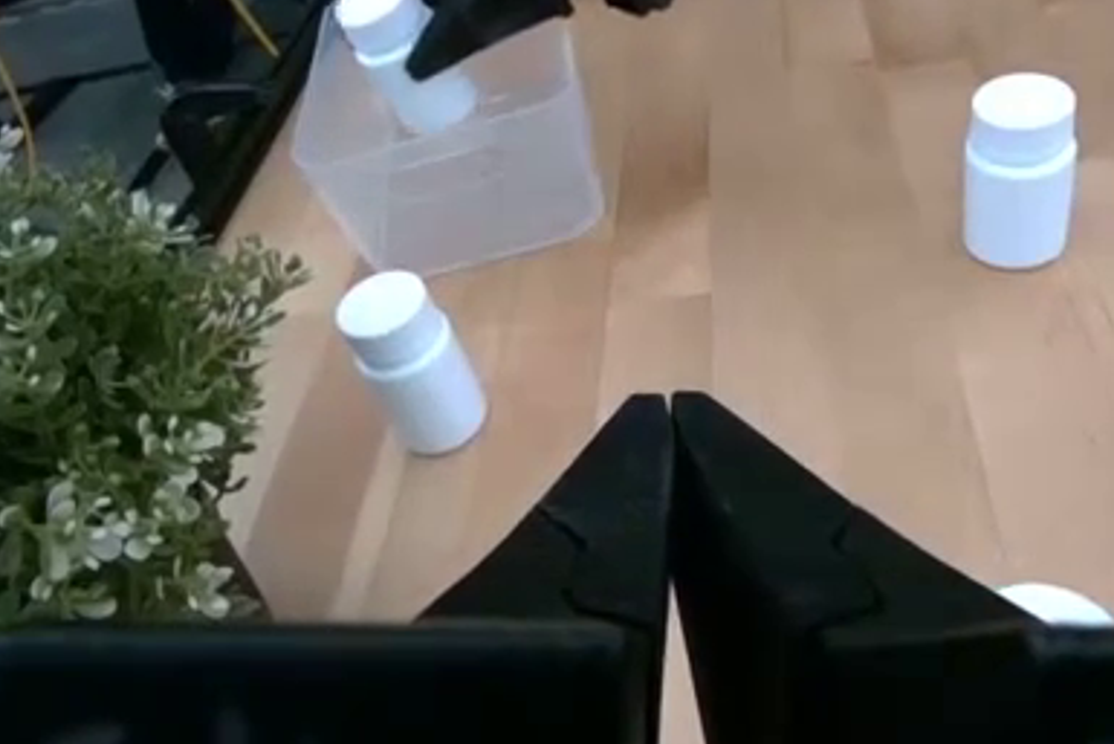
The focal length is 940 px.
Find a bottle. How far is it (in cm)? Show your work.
Pixel: (1019, 143)
Endpoints: (1012, 268), (1029, 72)
Size in the image = sqrt((1029 - 1012)^2 + (268 - 72)^2) = 197 px
Real size ≈ 7.7 cm
Depth = focal length * real size / size in the image = 940 * 7.7 / 197 = 36.7 cm
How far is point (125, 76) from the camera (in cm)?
289.8
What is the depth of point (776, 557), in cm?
6.9
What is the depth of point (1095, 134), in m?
0.429
